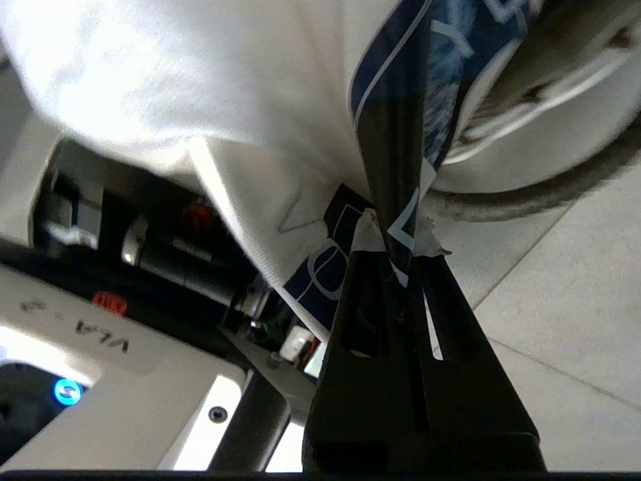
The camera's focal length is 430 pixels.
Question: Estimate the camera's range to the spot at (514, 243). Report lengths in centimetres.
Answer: 63.2 centimetres

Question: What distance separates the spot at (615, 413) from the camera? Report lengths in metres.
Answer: 0.808 metres

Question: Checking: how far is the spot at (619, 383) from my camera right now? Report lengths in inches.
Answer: 29.8 inches

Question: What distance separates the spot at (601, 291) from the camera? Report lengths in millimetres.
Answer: 646 millimetres

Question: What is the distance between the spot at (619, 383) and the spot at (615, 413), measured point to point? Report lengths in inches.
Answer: 3.8 inches

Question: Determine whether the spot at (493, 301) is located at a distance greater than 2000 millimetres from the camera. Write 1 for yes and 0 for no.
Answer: 0

